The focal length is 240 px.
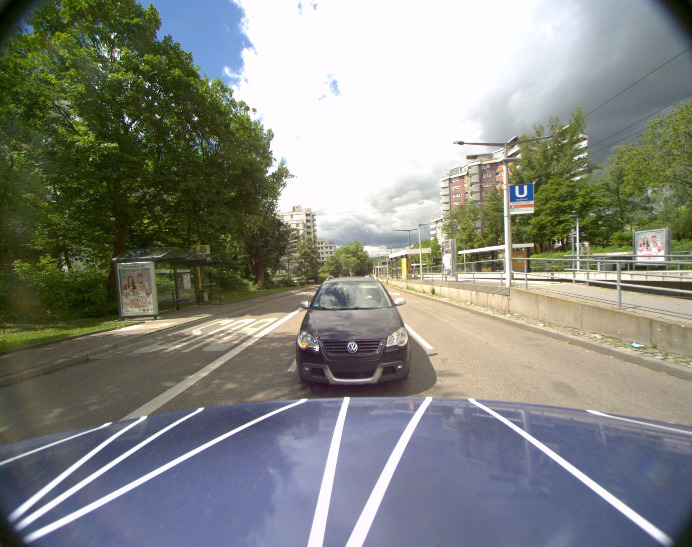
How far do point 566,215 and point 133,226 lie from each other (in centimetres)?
4914

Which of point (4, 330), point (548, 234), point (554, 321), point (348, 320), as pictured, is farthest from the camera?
point (548, 234)

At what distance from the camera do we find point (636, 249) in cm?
1350

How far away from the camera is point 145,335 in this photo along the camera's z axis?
7.05 m

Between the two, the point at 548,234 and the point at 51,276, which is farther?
the point at 548,234

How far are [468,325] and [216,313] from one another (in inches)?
411

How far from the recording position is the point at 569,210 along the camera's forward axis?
36.0 meters

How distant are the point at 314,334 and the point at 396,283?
2595 cm

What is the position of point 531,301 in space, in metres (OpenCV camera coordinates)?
(4.94, 0.68, 6.53)

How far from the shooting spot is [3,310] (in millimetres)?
9170

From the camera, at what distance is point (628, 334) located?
423cm

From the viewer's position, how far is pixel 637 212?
128 feet

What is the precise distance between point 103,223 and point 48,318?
4358mm

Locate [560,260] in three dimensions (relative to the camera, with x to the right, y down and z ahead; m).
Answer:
(26.17, -1.92, 29.79)

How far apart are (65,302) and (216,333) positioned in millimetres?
8996

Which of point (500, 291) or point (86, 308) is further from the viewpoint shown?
point (86, 308)

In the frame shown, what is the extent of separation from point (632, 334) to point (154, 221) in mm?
20638

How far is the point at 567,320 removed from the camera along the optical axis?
5.47 meters

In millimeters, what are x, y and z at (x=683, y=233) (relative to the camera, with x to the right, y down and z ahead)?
(41164, -5268, 29798)

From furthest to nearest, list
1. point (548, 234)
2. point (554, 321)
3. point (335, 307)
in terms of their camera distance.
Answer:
point (548, 234)
point (554, 321)
point (335, 307)

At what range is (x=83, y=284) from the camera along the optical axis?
12.1m

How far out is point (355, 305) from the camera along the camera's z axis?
5.89 metres

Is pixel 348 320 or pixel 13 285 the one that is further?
pixel 13 285
